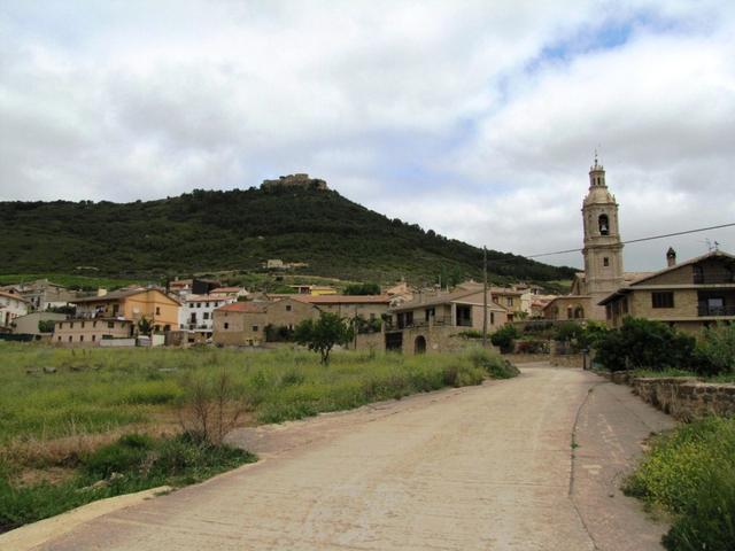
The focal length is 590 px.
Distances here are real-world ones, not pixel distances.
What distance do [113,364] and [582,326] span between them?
3977 cm

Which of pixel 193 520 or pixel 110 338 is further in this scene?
pixel 110 338

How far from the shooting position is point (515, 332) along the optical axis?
50781 millimetres

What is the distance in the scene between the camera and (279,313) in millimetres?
64062

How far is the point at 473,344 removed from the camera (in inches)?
1679

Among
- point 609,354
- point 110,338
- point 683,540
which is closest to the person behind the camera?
point 683,540

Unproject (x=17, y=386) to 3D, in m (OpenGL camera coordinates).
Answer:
(-11.32, -3.59, -19.00)

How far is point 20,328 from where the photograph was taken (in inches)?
2781

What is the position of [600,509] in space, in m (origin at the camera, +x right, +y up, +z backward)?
(2.41, -2.42, -6.09)

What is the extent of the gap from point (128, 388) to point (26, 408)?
363cm

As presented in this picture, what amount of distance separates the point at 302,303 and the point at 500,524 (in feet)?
194

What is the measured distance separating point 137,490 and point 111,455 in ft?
4.86

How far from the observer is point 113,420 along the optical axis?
12.2 m

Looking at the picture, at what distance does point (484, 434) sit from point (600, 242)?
203ft

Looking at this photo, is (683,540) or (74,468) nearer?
(683,540)

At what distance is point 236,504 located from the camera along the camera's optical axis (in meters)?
6.47

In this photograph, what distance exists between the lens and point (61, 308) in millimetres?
77812

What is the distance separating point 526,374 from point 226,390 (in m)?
24.8

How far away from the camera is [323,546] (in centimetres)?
500

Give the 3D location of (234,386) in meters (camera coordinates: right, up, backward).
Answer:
(-3.36, -2.81, -14.87)

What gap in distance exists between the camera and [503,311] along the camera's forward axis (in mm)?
61438

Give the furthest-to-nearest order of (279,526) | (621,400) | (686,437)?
(621,400) → (686,437) → (279,526)
